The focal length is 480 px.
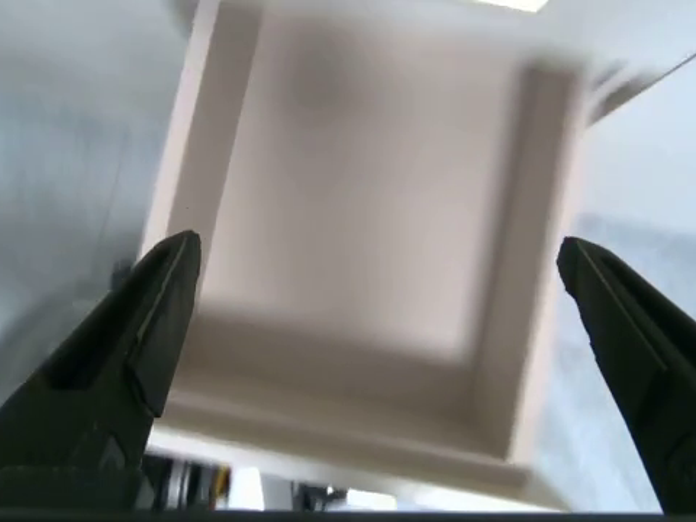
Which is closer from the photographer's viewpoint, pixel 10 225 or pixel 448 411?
pixel 448 411

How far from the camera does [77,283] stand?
88.0 cm

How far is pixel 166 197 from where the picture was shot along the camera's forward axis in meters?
0.445

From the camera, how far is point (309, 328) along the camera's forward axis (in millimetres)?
536

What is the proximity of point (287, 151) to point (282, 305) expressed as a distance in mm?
175

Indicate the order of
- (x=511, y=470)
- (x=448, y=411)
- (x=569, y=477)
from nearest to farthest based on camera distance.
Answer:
1. (x=511, y=470)
2. (x=448, y=411)
3. (x=569, y=477)

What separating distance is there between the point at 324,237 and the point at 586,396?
0.589 m

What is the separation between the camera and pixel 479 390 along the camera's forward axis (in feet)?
1.636

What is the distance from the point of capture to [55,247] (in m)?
0.888

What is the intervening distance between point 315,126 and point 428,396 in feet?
1.082

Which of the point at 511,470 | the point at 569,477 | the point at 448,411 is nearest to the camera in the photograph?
the point at 511,470

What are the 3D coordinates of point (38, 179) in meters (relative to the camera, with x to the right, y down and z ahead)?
(-0.591, -0.157, 0.901)

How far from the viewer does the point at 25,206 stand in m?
0.899

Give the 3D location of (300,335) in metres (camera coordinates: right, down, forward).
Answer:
(-0.053, 0.084, 0.535)

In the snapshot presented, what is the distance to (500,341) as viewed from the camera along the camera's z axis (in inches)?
18.38

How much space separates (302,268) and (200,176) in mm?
148

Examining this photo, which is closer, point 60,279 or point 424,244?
point 424,244

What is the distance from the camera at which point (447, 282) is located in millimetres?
534

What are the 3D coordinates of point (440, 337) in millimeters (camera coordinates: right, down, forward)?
(104, 86, 533)

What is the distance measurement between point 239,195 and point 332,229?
4.47 inches

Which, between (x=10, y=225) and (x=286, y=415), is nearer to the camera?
(x=286, y=415)

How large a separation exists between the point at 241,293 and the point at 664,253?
757 mm

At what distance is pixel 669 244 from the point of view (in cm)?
84.8
